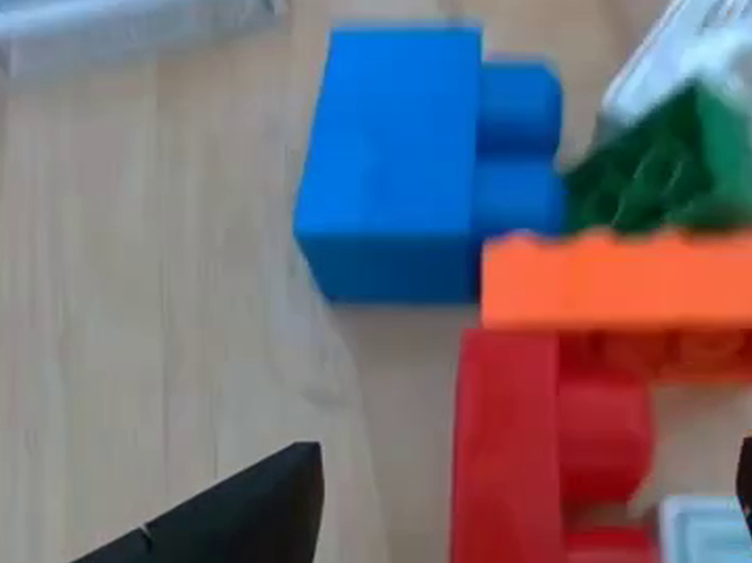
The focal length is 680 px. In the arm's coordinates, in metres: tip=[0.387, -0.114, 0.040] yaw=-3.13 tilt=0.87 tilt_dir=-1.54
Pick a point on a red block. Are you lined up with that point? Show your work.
Red block: at (526, 509)
Going straight down, the gripper lands at: (524, 476)
Error right in the picture ≈ 0.001 m
Error up in the picture ≈ -0.005 m
Picture right, in the arm's axes = (cos(yaw), sin(yaw)) = (cos(-3.13), sin(-3.13)) = (-1.000, -0.012)
Picture up, in the arm's axes = (-sin(yaw), cos(yaw)) = (0.012, -1.000)
Move = error right × picture right + error up × picture up = 0.001 × (-1.000, -0.012) + (-0.005) × (0.012, -1.000) = (-0.001, 0.005) m
New position = tip + move = (0.387, -0.114) + (-0.001, 0.005) = (0.386, -0.109) m
Distance to move = √((-0.001)² + 0.005²) = 0.005 m
Lined up (within 0.02 m)? 0.005 < 0.02, so yes
